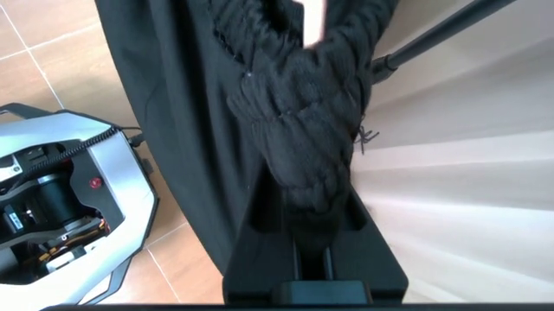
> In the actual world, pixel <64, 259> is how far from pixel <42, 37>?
approximately 31.7in
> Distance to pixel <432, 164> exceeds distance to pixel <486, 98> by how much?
approximately 9.8in
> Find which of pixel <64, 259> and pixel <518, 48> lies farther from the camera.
pixel <64, 259>
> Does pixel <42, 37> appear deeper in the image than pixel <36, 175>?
yes
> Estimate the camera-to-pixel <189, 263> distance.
approximately 42.6in
